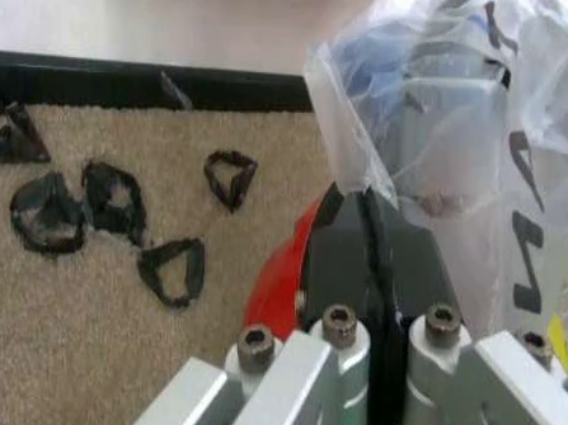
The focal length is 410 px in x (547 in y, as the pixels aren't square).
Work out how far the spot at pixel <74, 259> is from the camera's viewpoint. 0.411 m
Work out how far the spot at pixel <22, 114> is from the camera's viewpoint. 0.435 m
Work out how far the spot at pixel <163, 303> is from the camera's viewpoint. 0.427 m
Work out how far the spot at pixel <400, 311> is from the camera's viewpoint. 0.095 m
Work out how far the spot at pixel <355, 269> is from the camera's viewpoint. 0.108 m
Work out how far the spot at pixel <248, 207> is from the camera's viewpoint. 0.500 m
